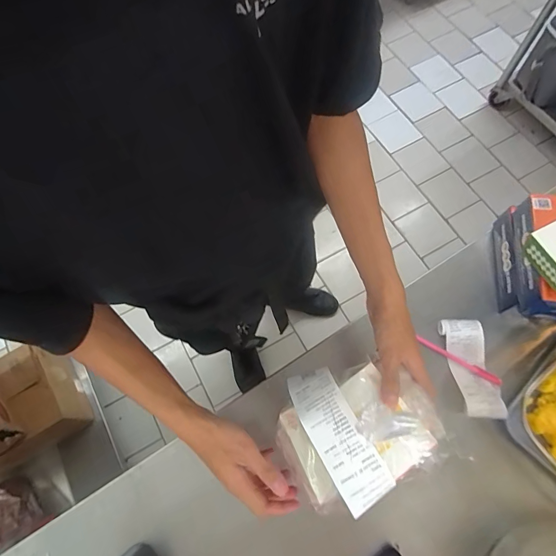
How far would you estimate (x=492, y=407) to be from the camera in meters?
0.545

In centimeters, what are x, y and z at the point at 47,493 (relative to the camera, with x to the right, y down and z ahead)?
(-66.6, 62.1, 108.2)

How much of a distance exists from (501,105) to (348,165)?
1569mm

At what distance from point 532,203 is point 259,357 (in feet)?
3.242

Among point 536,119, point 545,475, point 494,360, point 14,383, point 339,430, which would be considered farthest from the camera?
point 536,119

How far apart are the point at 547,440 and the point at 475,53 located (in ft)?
6.162

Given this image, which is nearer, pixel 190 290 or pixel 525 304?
pixel 190 290

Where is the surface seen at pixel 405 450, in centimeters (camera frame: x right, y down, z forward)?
(13.4, 18.1, 39.4)

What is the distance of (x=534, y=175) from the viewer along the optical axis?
1547 millimetres

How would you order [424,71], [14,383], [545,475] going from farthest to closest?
1. [424,71]
2. [14,383]
3. [545,475]

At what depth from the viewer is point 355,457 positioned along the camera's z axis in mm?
397

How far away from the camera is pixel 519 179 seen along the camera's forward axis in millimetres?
1567

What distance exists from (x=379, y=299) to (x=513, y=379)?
332 mm

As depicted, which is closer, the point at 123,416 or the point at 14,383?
the point at 14,383

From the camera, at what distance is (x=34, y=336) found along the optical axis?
36.6 cm

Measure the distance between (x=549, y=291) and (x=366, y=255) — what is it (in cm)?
25.9

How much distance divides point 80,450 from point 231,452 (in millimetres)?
948

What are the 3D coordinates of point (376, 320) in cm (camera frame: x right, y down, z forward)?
(12.2, 5.3, 46.3)

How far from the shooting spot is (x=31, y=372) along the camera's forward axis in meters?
1.072

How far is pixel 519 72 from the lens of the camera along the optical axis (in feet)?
4.901

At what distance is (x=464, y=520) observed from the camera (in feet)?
1.899

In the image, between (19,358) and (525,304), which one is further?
(19,358)

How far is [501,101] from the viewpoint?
1.601 metres
